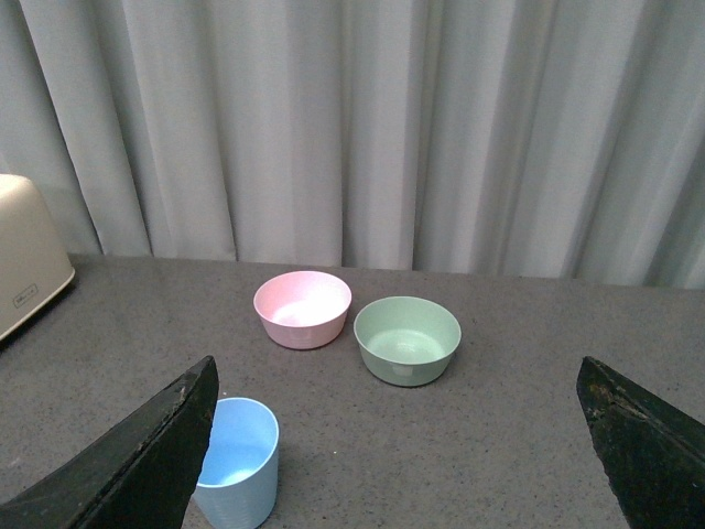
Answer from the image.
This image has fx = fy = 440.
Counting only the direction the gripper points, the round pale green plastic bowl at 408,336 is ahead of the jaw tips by 13.7 inches.
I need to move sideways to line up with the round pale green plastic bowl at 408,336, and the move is 2.3 inches to the right.
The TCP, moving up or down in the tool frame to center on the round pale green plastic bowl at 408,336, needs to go 10.6 inches down.
